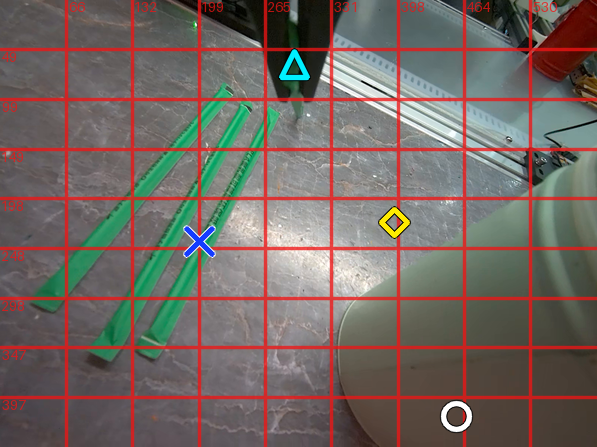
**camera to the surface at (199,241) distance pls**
roughly 18.3 cm

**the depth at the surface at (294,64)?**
roughly 8.1 cm

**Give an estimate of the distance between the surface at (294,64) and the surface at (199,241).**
roughly 13.8 cm

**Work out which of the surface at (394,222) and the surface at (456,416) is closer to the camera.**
the surface at (456,416)

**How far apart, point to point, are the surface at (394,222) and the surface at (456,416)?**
roughly 17.8 cm

